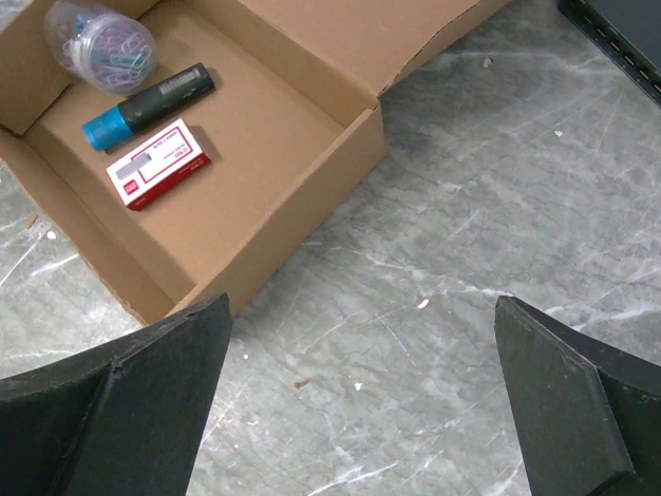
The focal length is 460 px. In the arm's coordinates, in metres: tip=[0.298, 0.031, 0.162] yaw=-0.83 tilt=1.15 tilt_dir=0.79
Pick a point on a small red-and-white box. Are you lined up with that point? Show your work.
Small red-and-white box: at (165, 160)
Where the gripper would land if it went straight down: (401, 345)
Offset right in the image ≈ -0.171 m
Offset up in the image ≈ 0.133 m
Image right, in the arm's axes = (cos(yaw), sin(yaw)) = (cos(-0.83), sin(-0.83)) = (0.675, -0.738)
Image up, in the arm's axes = (-sin(yaw), cos(yaw)) = (0.738, 0.675)
Move = offset right * image right + offset up * image up = -0.171 * (0.675, -0.738) + 0.133 * (0.738, 0.675) = (-0.017, 0.216) m
Goal = tip + move = (0.298, 0.031) + (-0.017, 0.216) = (0.281, 0.247) m
Length of the move = sqrt((-0.017)^2 + 0.216^2) = 0.217 m
Lined up (within 0.02 m)? 0.217 >= 0.02, so no
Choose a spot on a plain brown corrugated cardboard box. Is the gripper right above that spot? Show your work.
Plain brown corrugated cardboard box: at (304, 58)
Where the gripper would land if it went straight down: (401, 345)
Offset right in the image ≈ -0.059 m
Offset up in the image ≈ 0.186 m
Image right, in the arm's axes = (cos(yaw), sin(yaw)) = (cos(-0.83), sin(-0.83)) = (0.675, -0.738)
Image up, in the arm's axes = (-sin(yaw), cos(yaw)) = (0.738, 0.675)
Move = offset right * image right + offset up * image up = -0.059 * (0.675, -0.738) + 0.186 * (0.738, 0.675) = (0.097, 0.169) m
Goal = tip + move = (0.298, 0.031) + (0.097, 0.169) = (0.395, 0.200) m
Length of the move = sqrt(0.097^2 + 0.169^2) = 0.195 m
Lined up (within 0.02 m)? 0.195 >= 0.02, so no
